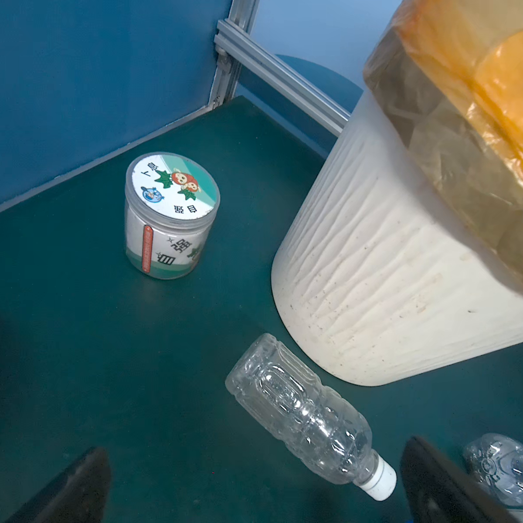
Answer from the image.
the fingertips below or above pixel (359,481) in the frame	above
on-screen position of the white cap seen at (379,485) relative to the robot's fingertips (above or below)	below
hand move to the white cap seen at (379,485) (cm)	right 10.5; down 15.8; forward 8.0
